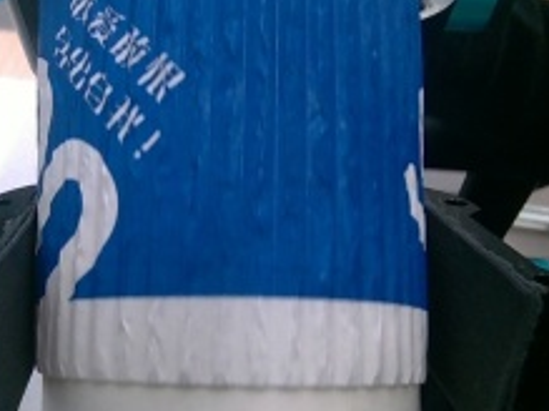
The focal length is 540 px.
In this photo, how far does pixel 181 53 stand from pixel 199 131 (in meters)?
0.011

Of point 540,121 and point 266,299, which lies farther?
point 540,121

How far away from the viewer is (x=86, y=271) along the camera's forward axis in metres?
0.073

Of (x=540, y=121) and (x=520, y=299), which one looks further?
(x=540, y=121)

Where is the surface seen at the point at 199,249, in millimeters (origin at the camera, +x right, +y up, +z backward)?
(-10, -6, -72)

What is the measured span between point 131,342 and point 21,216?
3.1cm

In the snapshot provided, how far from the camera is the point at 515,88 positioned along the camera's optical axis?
0.358 metres

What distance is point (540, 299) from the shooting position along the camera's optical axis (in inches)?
3.03

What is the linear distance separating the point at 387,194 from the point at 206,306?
0.100 feet

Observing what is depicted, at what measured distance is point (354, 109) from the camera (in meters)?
0.080

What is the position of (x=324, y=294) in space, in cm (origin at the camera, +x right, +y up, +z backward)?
(0.6, -1.2, -7.6)

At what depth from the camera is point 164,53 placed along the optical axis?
74 mm

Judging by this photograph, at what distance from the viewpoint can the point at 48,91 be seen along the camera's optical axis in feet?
0.265

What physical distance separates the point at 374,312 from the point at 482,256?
2.0cm

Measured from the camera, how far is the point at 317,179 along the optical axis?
0.076m

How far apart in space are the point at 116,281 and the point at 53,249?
0.50 inches

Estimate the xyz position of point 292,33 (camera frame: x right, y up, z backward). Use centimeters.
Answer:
(0.2, 2.4, -7.7)

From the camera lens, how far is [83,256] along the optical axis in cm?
7.4

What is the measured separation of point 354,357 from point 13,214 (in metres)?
0.058

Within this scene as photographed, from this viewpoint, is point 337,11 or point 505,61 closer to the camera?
point 337,11

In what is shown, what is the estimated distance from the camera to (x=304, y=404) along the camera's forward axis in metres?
0.075
